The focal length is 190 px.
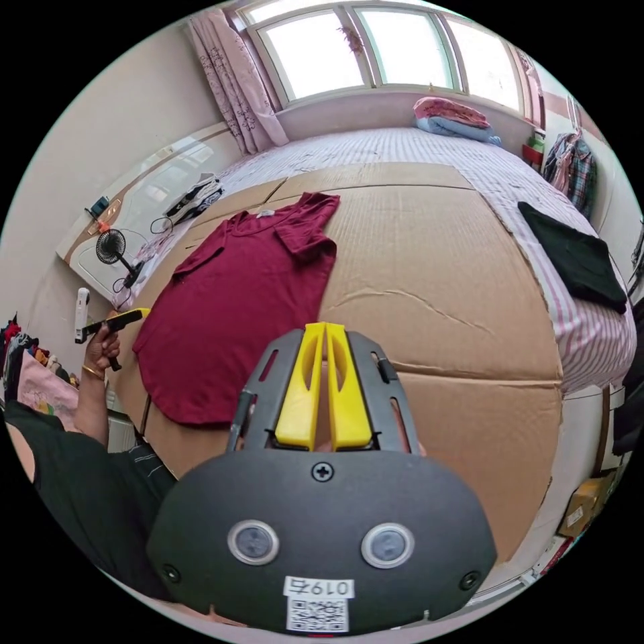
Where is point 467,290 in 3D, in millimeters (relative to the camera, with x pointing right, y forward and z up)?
(273, 287, 66)

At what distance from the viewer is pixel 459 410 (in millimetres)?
207

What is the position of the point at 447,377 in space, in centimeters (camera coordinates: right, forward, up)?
(18.6, 23.5, -7.5)

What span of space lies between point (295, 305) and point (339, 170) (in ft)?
2.829

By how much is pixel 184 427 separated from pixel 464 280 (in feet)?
2.195

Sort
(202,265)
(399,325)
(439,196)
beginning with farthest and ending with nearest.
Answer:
1. (202,265)
2. (439,196)
3. (399,325)

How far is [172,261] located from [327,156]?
1306mm

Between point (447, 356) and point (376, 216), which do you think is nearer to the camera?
point (447, 356)

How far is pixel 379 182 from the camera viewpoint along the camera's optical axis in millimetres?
601

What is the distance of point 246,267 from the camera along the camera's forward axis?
0.502 m

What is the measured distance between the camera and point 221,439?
290 millimetres

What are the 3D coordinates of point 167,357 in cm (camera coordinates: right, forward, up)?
(-44.0, 43.3, -9.2)

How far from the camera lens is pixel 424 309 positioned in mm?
298

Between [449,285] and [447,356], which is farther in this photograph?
[449,285]

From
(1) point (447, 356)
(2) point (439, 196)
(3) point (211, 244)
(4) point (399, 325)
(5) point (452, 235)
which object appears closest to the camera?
(1) point (447, 356)

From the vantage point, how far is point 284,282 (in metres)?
0.419

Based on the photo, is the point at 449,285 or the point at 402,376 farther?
the point at 449,285

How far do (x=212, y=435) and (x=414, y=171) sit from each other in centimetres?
114.0

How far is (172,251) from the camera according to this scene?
2.958 ft

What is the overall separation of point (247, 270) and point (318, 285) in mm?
239

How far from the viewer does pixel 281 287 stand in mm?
414

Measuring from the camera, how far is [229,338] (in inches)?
15.25

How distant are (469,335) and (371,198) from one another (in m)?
0.532
